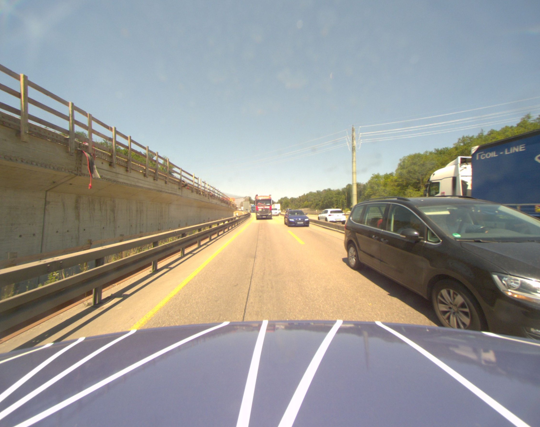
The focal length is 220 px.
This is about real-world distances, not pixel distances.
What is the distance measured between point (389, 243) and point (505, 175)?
8217 millimetres

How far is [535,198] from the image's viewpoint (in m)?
7.40

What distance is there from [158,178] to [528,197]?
16.8 metres

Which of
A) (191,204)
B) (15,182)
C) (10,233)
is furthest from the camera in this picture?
(191,204)

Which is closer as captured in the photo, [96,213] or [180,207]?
[96,213]

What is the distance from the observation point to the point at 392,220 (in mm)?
4094

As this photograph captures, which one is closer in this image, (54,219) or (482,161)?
(54,219)

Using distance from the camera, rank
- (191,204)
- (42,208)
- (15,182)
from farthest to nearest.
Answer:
(191,204)
(42,208)
(15,182)

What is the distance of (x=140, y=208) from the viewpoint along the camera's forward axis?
522 inches

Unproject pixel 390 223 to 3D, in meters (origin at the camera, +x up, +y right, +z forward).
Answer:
(-0.19, 2.10, 3.91)

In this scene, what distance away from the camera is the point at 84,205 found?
8955 mm

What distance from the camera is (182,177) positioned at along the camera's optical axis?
17.3 metres

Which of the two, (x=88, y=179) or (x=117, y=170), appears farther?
(x=117, y=170)

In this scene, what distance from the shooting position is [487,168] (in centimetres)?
944

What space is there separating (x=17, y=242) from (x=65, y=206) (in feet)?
6.36

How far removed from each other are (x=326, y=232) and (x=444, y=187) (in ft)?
21.8

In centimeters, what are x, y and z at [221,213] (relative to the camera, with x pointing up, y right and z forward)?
(-9, -985, 4380)

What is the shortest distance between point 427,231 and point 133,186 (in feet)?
38.9

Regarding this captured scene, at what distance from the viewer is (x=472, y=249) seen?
119 inches

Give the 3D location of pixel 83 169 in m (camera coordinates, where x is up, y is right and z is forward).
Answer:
(1.54, -6.65, 7.59)

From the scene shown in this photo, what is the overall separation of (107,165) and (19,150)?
325cm

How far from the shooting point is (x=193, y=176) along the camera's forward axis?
1997cm

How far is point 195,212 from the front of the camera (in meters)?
24.8
